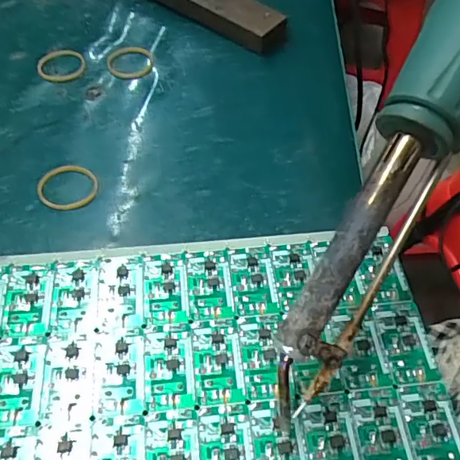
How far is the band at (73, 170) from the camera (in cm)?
25.9
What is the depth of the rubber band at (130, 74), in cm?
32.5
